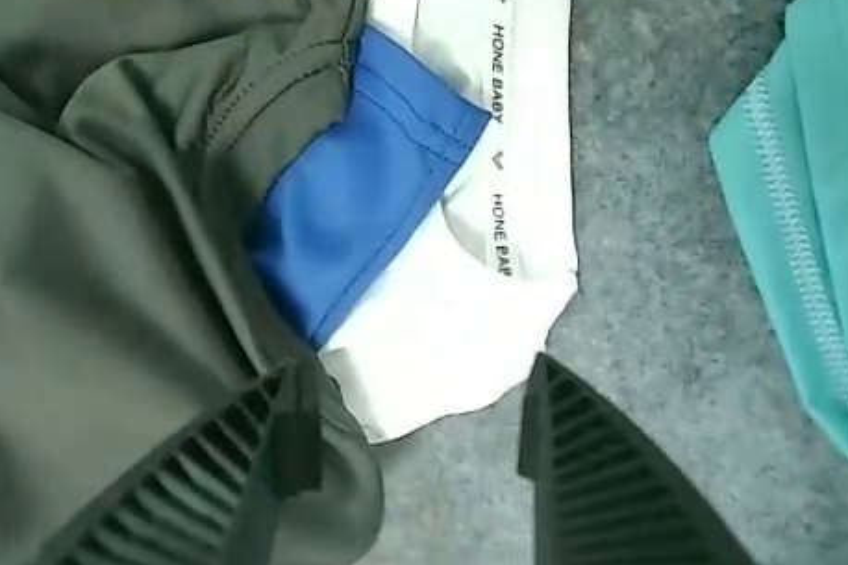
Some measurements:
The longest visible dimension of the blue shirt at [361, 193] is 8.0 cm.
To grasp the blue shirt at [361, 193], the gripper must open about 4.2 cm.
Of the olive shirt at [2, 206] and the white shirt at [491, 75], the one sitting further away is the white shirt.
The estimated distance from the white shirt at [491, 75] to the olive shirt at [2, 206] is 13.7 cm.
